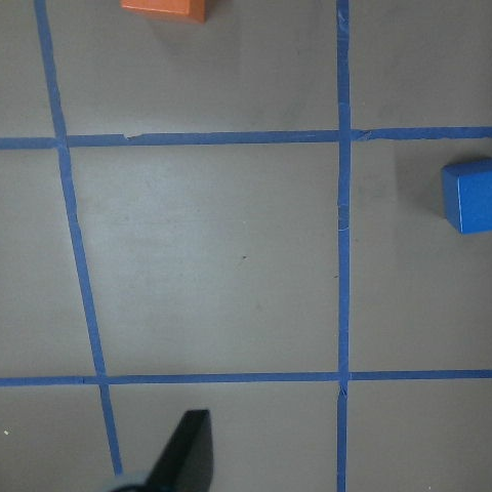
offset from gripper axis to the blue block at x=481, y=189 ... right by 5 in; up by 3 in
the blue block at x=481, y=189 ahead of fingertips along the gripper's pointing direction ... 9 in
